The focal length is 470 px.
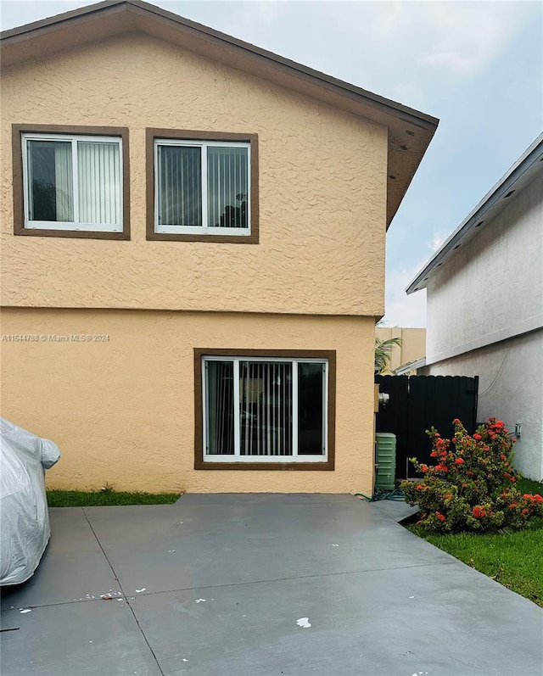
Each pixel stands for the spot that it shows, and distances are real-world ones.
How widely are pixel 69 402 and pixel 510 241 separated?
9.21 m

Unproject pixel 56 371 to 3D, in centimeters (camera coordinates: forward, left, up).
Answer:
(698, 321, -51)

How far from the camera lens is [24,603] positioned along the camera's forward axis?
3615 mm

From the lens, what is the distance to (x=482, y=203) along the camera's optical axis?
10195mm

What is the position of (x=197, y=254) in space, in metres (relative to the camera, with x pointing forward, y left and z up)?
(6.99, 1.11, 1.24)

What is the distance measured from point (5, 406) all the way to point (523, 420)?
365 inches

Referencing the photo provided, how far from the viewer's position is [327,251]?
7.12m

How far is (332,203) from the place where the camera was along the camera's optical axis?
7.15m

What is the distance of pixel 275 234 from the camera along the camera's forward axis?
7.09 meters

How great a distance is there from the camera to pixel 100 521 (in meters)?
5.75

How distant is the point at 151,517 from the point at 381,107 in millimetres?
6470

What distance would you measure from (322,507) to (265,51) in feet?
20.9

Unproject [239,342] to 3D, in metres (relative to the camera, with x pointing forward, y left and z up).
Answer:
(7.12, 0.49, -0.06)

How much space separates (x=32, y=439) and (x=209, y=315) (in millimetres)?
3068

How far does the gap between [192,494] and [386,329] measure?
25090 mm

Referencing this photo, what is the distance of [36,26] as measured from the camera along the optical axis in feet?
21.0

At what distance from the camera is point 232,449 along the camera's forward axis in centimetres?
714

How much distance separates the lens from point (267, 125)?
7.08 m
